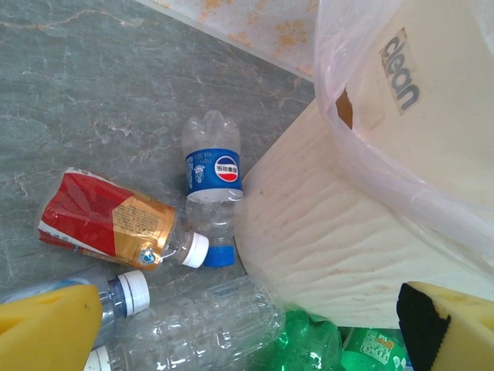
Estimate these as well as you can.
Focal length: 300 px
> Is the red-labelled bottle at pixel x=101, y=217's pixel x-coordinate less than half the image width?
Yes.
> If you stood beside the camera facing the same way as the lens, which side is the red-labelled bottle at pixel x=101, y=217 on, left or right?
Left.
